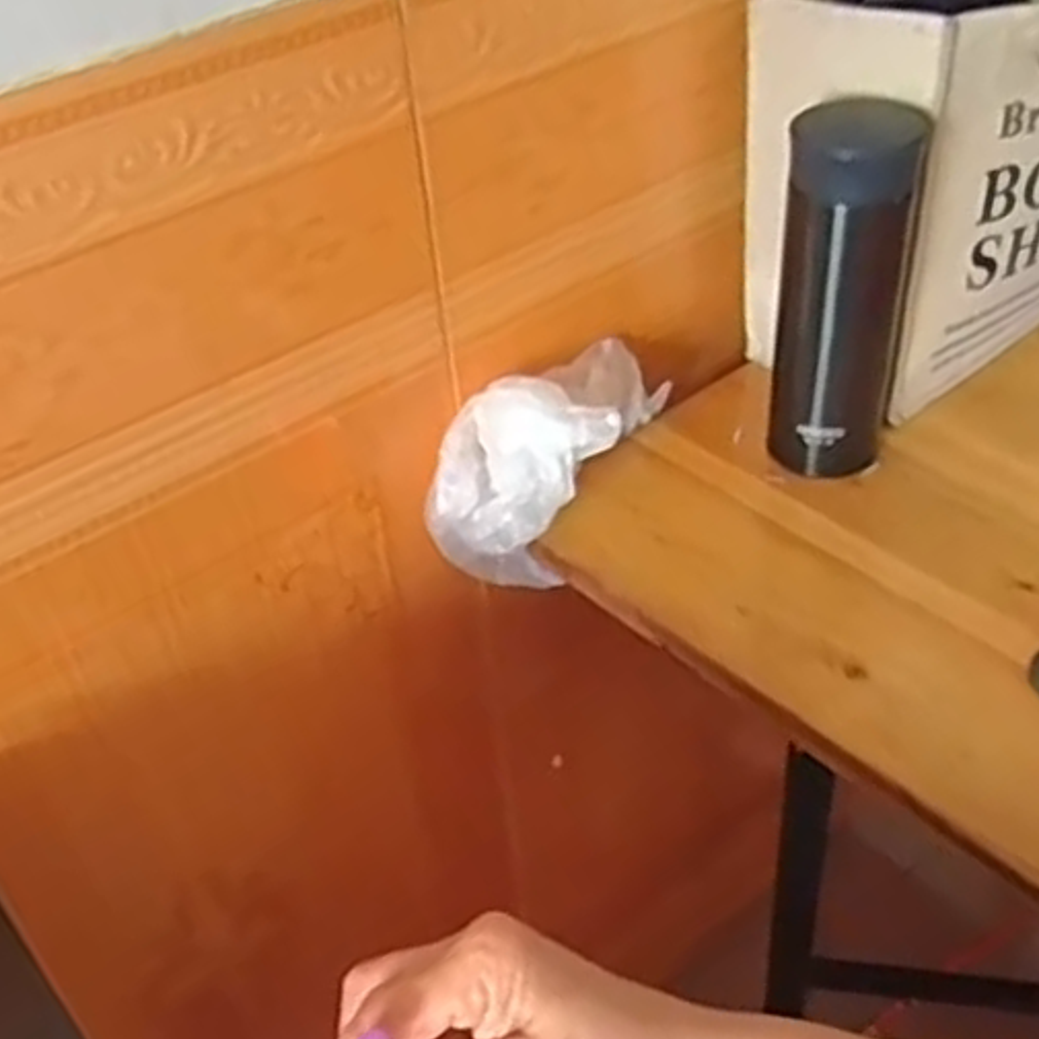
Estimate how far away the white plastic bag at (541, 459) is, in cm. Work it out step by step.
Endpoints: (615, 338), (474, 579)
Real size ≈ 15.9 cm
Size in the image = √((615 − 474)² + (579 − 338)²) = 279 px
Focal length ≈ 1270 px
Depth = focal length × real size / size in the image = 1270 × 15.9 / 279 = 72.4 cm
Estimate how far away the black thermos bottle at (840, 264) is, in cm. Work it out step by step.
Endpoints: (867, 97), (806, 477)
Real size ≈ 20.4 cm
Size in the image = √((867 − 806)² + (477 − 97)²) = 385 px
Depth = focal length × real size / size in the image = 1270 × 20.4 / 385 = 67.3 cm
